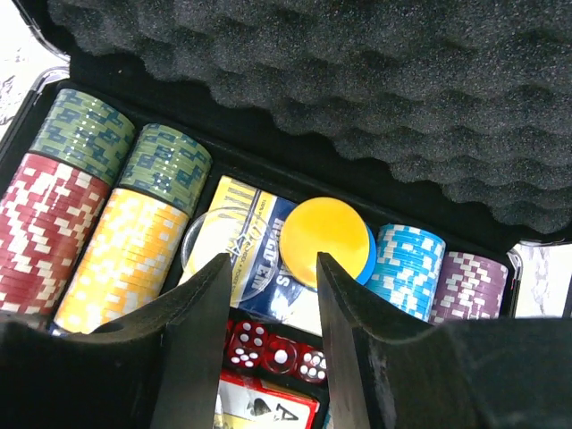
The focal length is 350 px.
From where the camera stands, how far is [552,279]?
10.37 inches

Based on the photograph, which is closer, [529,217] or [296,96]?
[296,96]

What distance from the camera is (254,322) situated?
0.189 metres

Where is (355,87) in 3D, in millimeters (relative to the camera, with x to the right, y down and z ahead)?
(27, -53, 143)

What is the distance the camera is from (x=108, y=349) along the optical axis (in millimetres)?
45

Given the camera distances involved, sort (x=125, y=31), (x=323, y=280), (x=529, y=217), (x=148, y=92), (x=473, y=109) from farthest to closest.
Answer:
(x=529, y=217)
(x=148, y=92)
(x=125, y=31)
(x=473, y=109)
(x=323, y=280)

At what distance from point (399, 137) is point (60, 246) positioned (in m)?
0.169

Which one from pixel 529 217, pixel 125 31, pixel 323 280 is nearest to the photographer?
pixel 323 280

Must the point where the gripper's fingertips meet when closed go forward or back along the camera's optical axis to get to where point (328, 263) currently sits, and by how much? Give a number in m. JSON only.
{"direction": "back", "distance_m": 0.021}

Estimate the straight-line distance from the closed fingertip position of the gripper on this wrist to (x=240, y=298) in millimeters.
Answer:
47

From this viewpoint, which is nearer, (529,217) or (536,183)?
(536,183)

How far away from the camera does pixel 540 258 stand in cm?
26.4

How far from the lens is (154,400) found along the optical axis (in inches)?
2.37

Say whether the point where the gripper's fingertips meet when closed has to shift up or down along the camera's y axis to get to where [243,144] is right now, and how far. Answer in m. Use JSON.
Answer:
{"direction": "up", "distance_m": 0.058}

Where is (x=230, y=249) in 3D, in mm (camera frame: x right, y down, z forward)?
(-31, 18, 187)

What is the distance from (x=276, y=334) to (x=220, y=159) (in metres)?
0.100

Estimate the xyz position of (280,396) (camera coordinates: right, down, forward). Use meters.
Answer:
(-0.004, 0.093, 0.181)

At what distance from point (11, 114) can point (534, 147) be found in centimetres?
27.4

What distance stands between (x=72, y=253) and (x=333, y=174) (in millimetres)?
137

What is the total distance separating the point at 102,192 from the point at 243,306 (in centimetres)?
9.2

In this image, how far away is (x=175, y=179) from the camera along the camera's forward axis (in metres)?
0.170

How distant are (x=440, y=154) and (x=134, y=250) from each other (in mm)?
150

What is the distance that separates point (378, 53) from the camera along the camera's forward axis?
130mm

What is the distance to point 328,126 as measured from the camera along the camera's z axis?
17.4 cm

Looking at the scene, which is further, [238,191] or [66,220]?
[238,191]

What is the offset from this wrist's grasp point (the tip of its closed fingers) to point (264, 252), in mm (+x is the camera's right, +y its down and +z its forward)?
(-7, 0, 42)

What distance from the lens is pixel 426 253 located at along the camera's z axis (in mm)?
191
